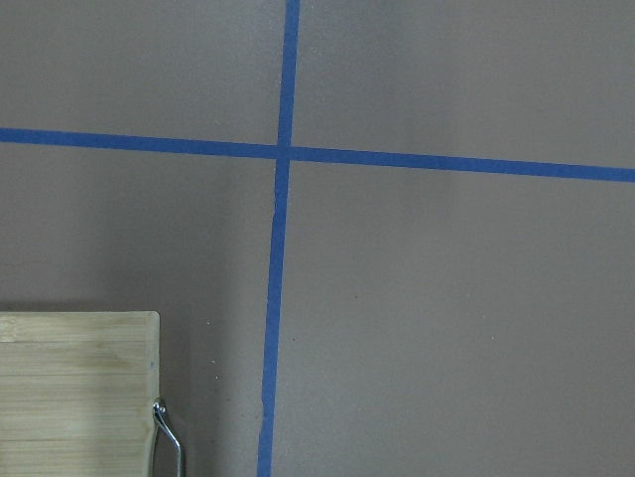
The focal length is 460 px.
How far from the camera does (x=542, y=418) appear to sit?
34.4cm

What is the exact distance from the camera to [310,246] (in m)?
0.336

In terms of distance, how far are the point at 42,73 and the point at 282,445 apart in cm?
32.0

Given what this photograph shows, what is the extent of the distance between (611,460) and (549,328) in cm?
11.3

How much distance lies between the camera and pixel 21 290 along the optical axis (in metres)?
0.327

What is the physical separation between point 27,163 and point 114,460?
0.712 ft

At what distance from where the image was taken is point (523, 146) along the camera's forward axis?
0.343 meters

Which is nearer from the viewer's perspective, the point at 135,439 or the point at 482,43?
the point at 135,439

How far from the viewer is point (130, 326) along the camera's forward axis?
1.028ft

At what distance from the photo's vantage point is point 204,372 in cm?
33.2

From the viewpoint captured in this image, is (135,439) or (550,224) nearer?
(135,439)

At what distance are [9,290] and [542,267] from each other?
0.390 metres

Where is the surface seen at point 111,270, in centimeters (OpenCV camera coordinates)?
(-14.8, 2.4, 32.9)

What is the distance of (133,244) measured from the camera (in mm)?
330

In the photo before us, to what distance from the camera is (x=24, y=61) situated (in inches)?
12.85

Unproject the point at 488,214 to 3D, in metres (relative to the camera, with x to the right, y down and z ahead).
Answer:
(0.128, -0.017, 0.342)

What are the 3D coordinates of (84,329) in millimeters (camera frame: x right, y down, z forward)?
(-159, 63, 312)

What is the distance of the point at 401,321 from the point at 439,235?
0.229ft

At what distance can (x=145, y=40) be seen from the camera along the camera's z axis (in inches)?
13.01

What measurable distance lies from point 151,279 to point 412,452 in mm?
230
